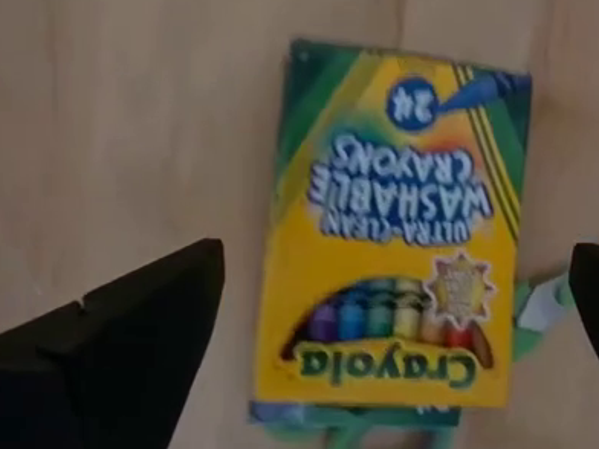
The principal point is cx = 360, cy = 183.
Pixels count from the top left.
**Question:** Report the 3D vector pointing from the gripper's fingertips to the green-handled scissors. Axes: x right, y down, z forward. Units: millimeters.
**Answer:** 65, 28, 92

